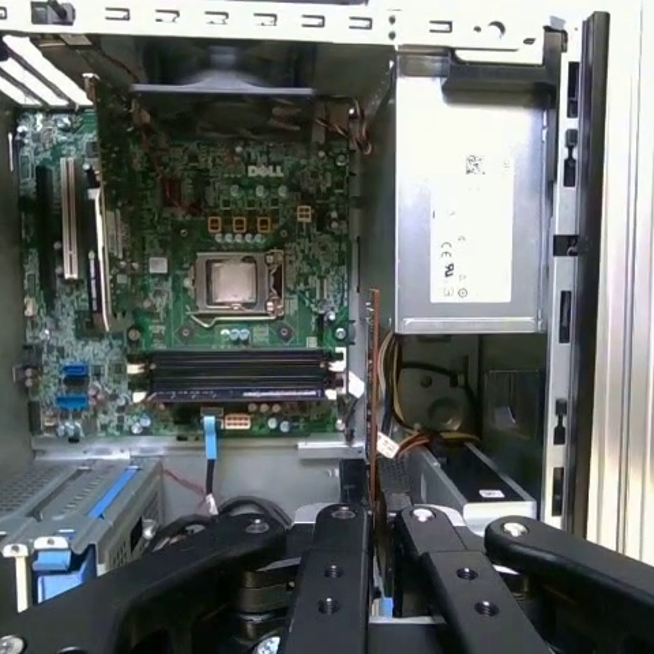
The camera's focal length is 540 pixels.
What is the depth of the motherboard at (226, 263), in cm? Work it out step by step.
Physical size ≈ 24.3 cm
Edges: (23, 263), (348, 263)
Size in pixels = 348 − 23 = 325 px
Distance = focal length × physical size / size in pixels = 540 × 24.3 / 325 = 40.4 cm
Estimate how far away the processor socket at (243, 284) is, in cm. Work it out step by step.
Physical size ≈ 6.6 cm
Edges: (195, 284), (284, 284)
Size in pixels = 284 − 195 = 89 px
Distance = focal length × physical size / size in pixels = 540 × 6.6 / 89 = 40.0 cm
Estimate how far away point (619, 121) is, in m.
0.43
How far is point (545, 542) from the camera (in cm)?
10.8
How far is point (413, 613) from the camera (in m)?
0.10
